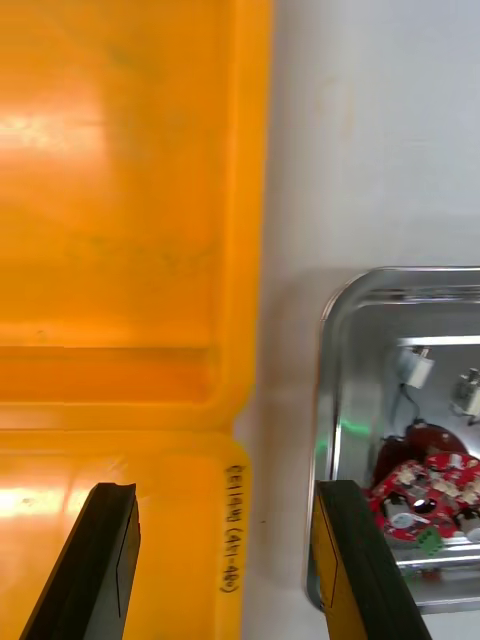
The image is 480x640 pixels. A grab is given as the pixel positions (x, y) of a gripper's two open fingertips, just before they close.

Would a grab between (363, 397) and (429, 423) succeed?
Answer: No

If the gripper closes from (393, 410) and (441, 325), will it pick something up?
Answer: Yes

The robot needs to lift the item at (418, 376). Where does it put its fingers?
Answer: [[392, 359], [431, 375]]

